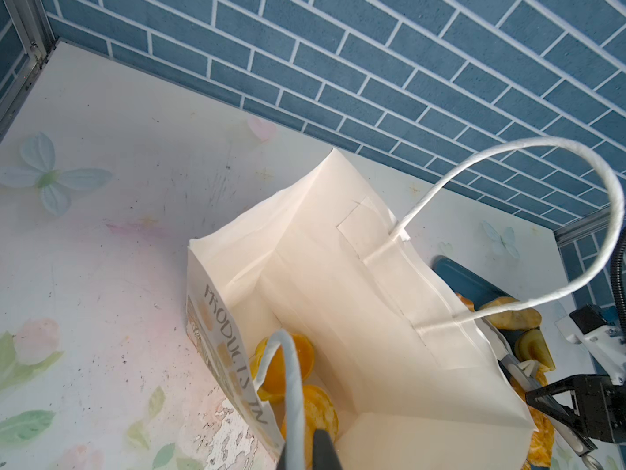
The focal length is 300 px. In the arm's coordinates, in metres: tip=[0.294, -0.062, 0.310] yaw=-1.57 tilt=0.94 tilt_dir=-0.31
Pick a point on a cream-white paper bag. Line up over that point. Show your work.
Cream-white paper bag: at (436, 429)
Where the gripper would land: (204, 422)
Offset right in the picture ≈ 0.154 m
Offset up in the picture ≈ -0.003 m
Picture right, in the arm's axes = (cos(yaw), sin(yaw)) = (cos(-1.57), sin(-1.57)) = (0.001, -1.000)
Picture up, in the arm's axes = (-sin(yaw), cos(yaw)) = (1.000, 0.001)
Move = offset right · picture right + offset up · picture up = 0.154 · (0.001, -1.000) + (-0.003) · (1.000, 0.001) = (-0.003, -0.154) m
New position = tip + move = (0.294, -0.062) + (-0.003, -0.154) = (0.291, -0.216) m
Length of the move = √((-0.003)² + (-0.154)²) = 0.154 m
Lined up before the move (within 0.02 m)? 0.154 ≥ 0.02, so no
